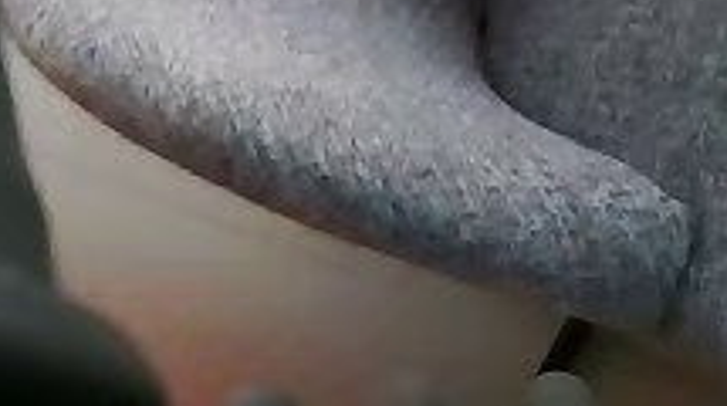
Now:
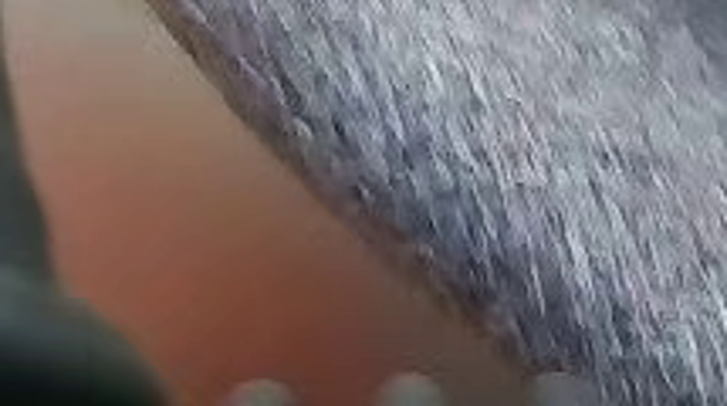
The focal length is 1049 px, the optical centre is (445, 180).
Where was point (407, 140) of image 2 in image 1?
[187, 109]
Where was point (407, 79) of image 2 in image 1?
[184, 82]
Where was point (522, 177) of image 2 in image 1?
[244, 111]
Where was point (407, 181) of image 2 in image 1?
[191, 128]
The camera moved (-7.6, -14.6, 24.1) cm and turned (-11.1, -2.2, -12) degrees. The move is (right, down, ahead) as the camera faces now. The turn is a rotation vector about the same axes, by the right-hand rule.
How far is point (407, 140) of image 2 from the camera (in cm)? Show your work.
In image 1: (187, 109)
Lens distortion: small
With the camera's turn undone = (187, 109) rotated by (11.1, 2.2, 12) degrees = (263, -148)
Shift in y = -148 - 140 = -288 px
Pixels from centre = -148 - 180 = -328 px
Depth = (focal length * move down - pixels from centre * move ahead) / shift = (1049 * (-14.6) - (-328) * 24.1) / (-288) = (-15315.4 - (-7904.8)) / (-288) = -7410.6 / (-288) = 25.7 cm
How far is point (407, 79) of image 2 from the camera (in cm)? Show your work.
In image 1: (184, 82)
Lens distortion: small
With the camera's turn undone = (184, 82) rotated by (11.1, 2.2, 12) degrees = (265, -177)
Shift in y = -177 - 79 = -256 px
Pixels from centre = -177 - 180 = -357 px
Depth = (focal length * move down - pixels from centre * move ahead) / shift = (1049 * (-14.6) - (-357) * 24.1) / (-256) = (-15315.4 - (-8603.7)) / (-256) = -6711.7 / (-256) = 26.2 cm
